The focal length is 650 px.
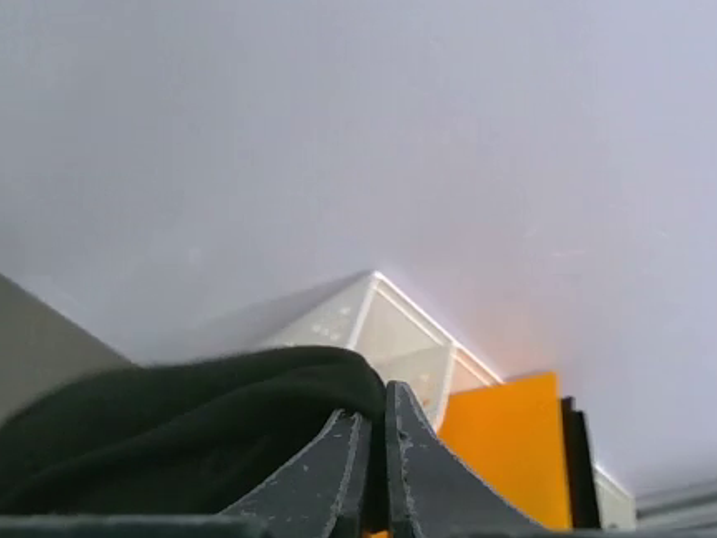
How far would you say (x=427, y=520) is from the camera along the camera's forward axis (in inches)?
2.83

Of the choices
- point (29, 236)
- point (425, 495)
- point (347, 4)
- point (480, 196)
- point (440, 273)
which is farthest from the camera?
point (29, 236)

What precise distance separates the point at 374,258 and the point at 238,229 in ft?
0.317

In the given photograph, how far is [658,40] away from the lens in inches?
11.91

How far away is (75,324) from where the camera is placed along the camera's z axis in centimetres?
57.7

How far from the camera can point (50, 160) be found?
0.457 meters

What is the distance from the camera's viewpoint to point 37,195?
483 millimetres

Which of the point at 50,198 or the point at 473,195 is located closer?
the point at 473,195

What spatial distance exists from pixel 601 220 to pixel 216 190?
24.4 centimetres

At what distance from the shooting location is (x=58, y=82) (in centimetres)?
41.1

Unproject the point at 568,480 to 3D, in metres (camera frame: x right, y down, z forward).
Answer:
(0.143, 0.144, 0.428)

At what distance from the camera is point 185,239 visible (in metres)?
0.477

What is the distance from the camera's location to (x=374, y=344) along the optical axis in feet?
1.626

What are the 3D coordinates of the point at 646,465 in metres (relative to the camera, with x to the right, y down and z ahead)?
(0.241, 0.165, 0.521)

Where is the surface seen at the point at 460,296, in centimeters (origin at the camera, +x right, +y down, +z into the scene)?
(7.1, 1.9, 44.6)

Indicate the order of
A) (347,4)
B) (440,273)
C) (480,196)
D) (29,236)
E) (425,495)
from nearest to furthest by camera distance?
(425,495) < (347,4) < (480,196) < (440,273) < (29,236)

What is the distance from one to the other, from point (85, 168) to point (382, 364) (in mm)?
254

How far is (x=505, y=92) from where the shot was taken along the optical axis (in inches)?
13.38

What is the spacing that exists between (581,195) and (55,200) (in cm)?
36.4

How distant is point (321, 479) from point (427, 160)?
30.9 centimetres

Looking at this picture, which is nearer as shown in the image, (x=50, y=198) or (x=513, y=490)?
(x=513, y=490)

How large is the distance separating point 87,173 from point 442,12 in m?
0.269

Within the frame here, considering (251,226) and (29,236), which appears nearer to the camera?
(251,226)
